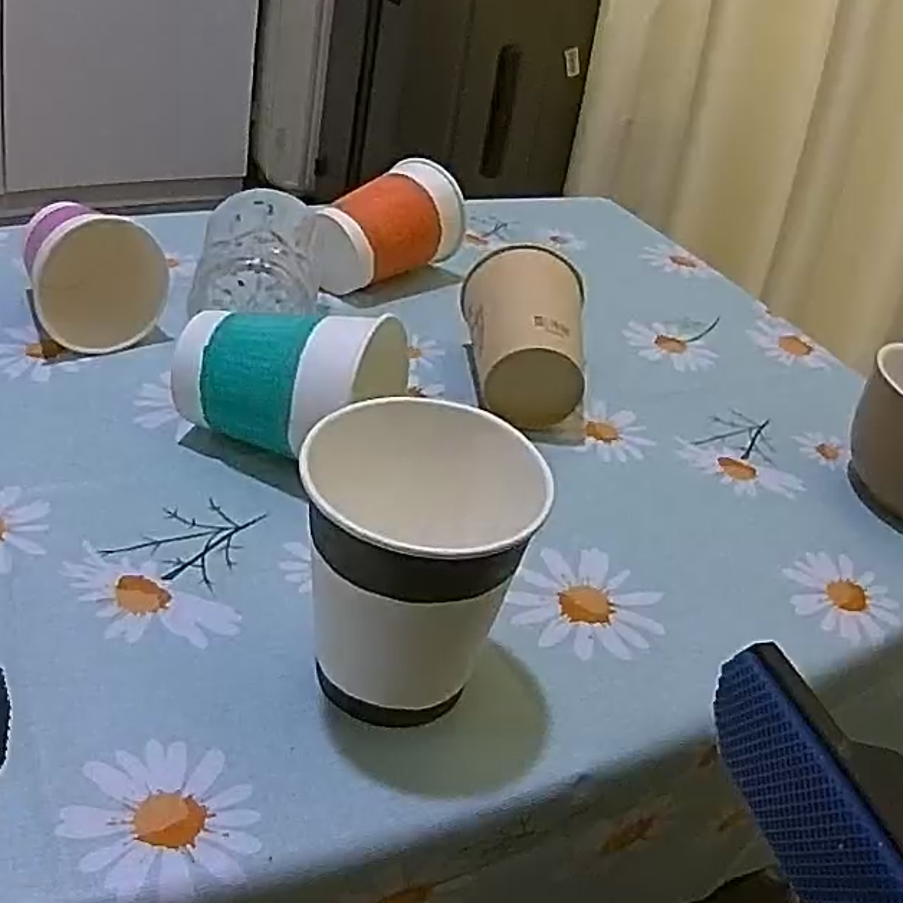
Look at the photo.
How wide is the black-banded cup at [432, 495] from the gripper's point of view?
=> Looks like 6.1 cm.
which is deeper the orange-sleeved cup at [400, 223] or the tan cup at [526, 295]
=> It's the orange-sleeved cup.
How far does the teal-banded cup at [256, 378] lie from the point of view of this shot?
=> Its depth is about 37.4 cm.
